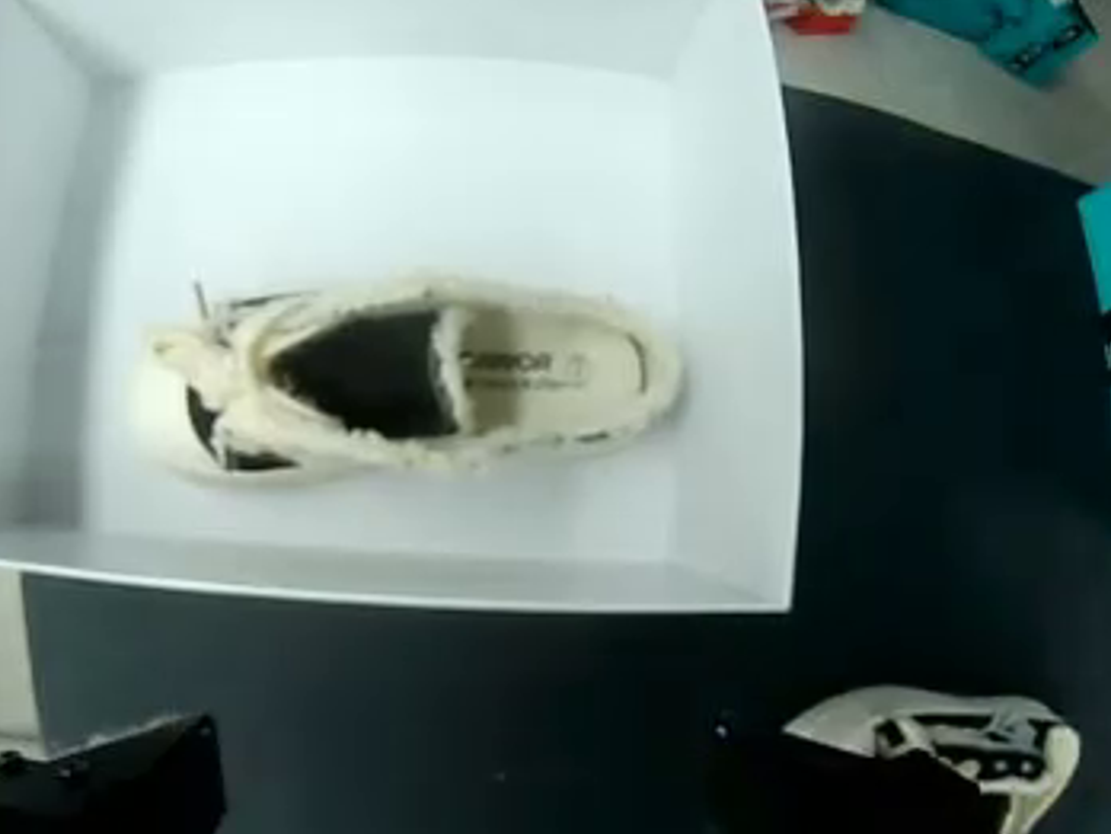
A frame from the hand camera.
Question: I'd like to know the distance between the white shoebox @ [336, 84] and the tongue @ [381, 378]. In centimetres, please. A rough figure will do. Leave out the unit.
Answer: 20

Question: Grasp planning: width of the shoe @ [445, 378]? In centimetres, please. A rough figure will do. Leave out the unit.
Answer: 7

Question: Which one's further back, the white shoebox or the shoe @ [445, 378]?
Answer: white shoebox

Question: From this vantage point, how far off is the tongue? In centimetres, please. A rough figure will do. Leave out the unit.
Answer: 28

